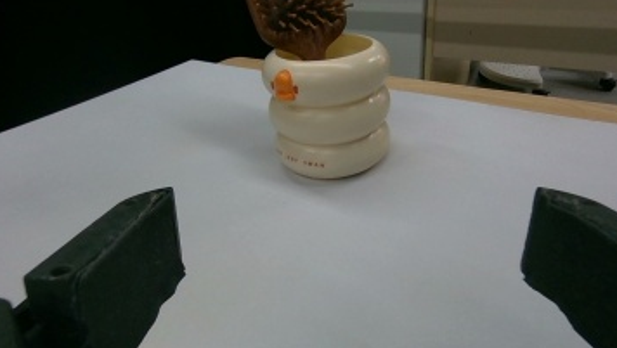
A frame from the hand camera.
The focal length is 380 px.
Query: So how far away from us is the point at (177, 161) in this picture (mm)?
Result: about 375 millimetres
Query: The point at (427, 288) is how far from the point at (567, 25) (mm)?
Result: about 1320 millimetres
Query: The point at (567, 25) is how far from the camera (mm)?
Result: about 1163 millimetres
